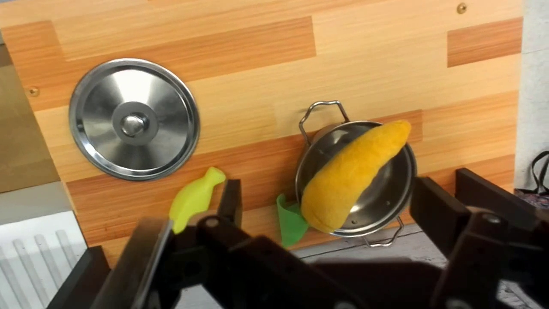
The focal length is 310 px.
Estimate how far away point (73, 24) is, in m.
0.233
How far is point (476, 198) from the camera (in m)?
0.287
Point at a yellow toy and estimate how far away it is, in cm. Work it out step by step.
Position in the image: (332, 191)
Edge pixels: (310, 224), (388, 122)
Apparent size = √((388 - 310)² + (224 - 122)²) = 128 px
Physical size ≈ 10.6 cm
Depth = focal length × physical size / apparent size = 310 × 10.6 / 128 = 25.7 cm
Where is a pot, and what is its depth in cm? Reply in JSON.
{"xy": [384, 200], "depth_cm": 29.9}
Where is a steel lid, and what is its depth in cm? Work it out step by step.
Position in the image: (134, 121)
Edge pixels: (69, 119), (198, 119)
Apparent size = 198 - 69 = 129 px
Physical size ≈ 10.0 cm
Depth = focal length × physical size / apparent size = 310 × 10.0 / 129 = 24.0 cm
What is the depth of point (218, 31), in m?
0.245
